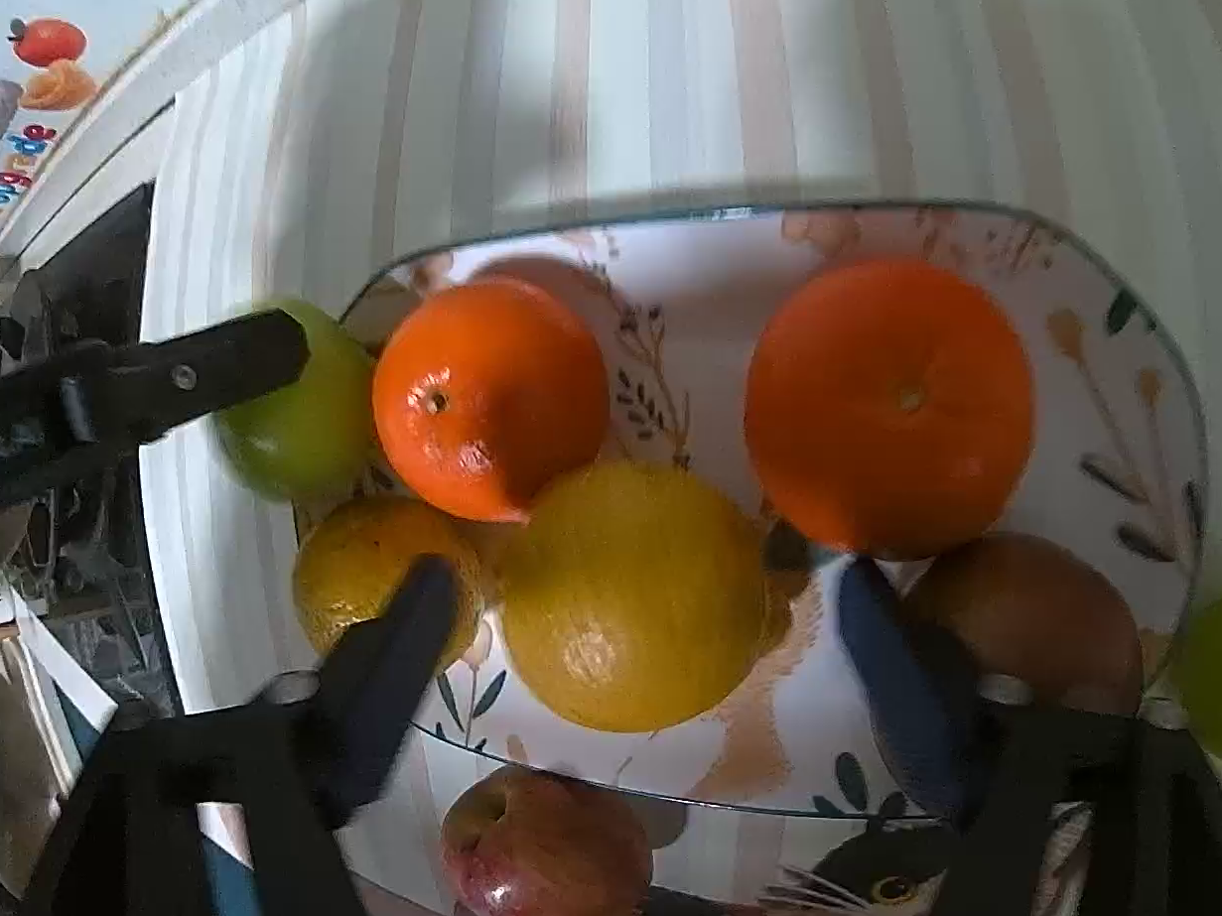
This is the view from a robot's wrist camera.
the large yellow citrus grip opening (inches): 2.3
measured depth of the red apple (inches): 5.5
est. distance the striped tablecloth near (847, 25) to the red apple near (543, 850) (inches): 10.3
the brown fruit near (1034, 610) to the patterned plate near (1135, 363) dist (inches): 2.8
